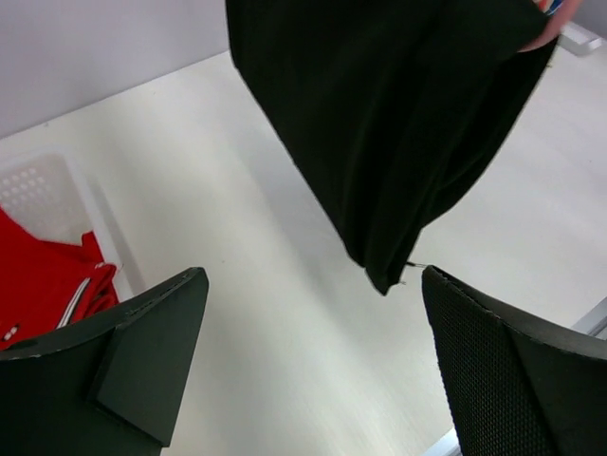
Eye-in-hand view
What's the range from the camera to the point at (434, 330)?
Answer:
134 millimetres
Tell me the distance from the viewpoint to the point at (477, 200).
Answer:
520 millimetres
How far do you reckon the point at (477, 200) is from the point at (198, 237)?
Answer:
389 millimetres
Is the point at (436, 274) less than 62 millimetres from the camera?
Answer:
no
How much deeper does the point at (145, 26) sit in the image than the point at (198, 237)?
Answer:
96 millimetres
